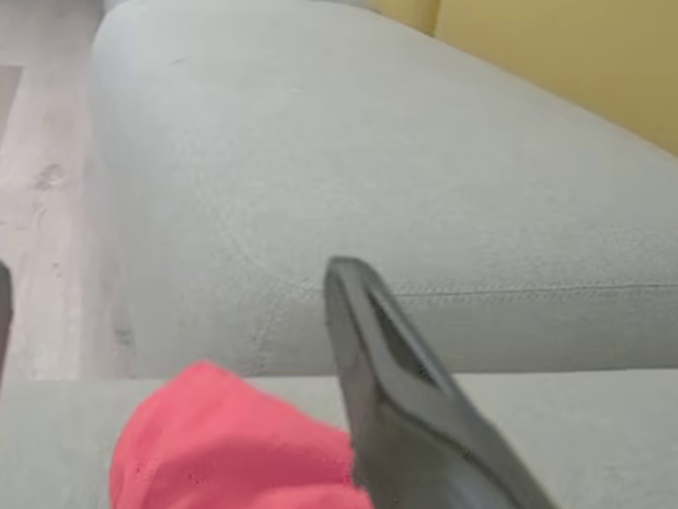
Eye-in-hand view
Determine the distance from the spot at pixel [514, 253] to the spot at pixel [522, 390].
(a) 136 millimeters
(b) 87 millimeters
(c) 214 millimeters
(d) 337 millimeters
c
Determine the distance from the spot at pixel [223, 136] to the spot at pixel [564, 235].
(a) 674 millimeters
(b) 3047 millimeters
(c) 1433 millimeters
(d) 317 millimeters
d
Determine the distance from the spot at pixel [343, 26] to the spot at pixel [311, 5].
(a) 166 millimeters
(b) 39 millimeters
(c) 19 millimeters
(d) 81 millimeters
a
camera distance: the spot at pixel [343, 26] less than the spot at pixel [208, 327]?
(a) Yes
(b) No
b
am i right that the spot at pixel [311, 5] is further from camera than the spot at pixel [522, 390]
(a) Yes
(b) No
a
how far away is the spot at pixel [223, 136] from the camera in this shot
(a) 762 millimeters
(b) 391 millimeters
a
